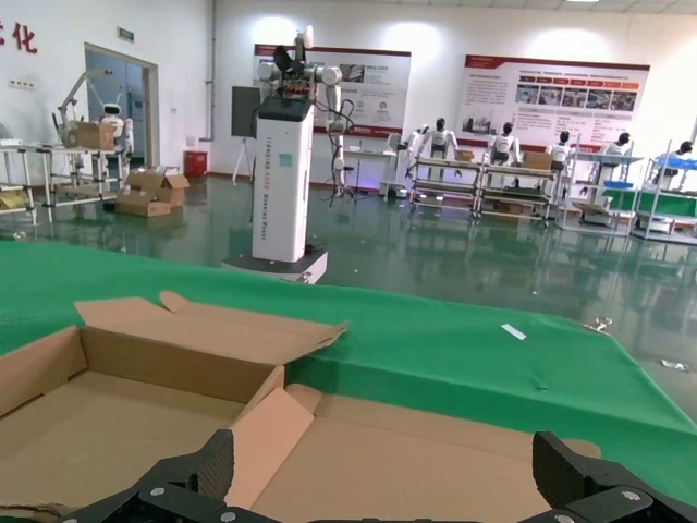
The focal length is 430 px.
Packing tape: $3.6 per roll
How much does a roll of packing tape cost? A roll of packing tape costs $3.6.
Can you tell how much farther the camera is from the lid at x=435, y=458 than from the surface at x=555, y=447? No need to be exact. Roughly 0.3 meters.
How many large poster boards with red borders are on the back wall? There are two large poster boards on the back wall.
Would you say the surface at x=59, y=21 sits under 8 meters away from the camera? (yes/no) Yes.
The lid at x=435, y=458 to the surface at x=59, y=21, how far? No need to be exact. Roughly 6.2 meters.
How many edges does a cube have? Twelve edges.
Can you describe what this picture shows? Open cardboard boxes sit on a green-covered table in front of two black gripper jaws, with a tall white robot and several other robots in a large room with a shiny green floor behind.
